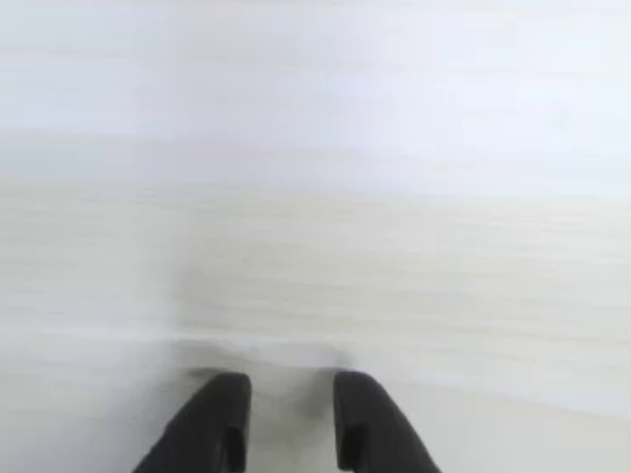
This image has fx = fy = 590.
Does the spot at (341, 100) lie beyond 4.8 cm of the camera?
Answer: yes
Estimate the real-world distance between the spot at (502, 420) and the spot at (341, 100). Answer in centimeters.
Answer: about 7.0 cm
I need the actual distance from the spot at (220, 98) to the spot at (122, 19), not the on-screen one. Answer in centimeters.
Answer: about 2.4 cm
In this picture, how far from the camera is the spot at (122, 19) in centimeters?
Answer: about 10.9 cm
